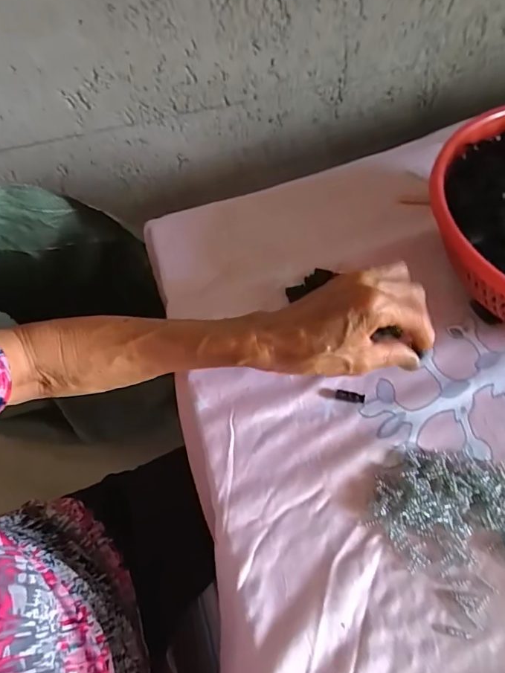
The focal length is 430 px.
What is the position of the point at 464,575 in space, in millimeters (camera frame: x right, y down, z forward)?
(151, 171, 305)

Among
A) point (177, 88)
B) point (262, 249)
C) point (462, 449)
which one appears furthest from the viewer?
point (177, 88)

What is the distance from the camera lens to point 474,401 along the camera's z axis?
371 millimetres

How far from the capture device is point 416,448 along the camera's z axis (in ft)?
1.150

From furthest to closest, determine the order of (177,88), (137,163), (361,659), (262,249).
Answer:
(137,163), (177,88), (262,249), (361,659)

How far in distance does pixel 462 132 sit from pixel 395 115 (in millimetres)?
465

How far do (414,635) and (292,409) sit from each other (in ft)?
0.590

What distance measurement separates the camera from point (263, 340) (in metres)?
0.318

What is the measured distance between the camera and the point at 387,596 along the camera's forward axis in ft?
0.991

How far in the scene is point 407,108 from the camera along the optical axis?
0.795 meters

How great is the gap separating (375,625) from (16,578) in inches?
9.76

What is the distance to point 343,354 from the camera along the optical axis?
0.307 metres

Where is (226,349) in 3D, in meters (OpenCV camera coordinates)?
(-0.020, 0.010, 0.323)

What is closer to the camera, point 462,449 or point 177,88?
point 462,449

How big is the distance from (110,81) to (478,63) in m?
0.614

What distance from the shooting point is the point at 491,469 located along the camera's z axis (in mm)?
334

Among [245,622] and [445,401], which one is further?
[445,401]

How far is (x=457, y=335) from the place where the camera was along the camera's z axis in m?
0.404

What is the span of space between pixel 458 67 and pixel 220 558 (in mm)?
846

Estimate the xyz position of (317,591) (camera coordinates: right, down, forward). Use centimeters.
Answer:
(4.6, 18.2, 30.4)

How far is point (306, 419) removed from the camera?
37.1 centimetres

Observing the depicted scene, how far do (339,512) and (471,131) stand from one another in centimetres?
36.3

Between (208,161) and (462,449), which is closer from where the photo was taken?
(462,449)
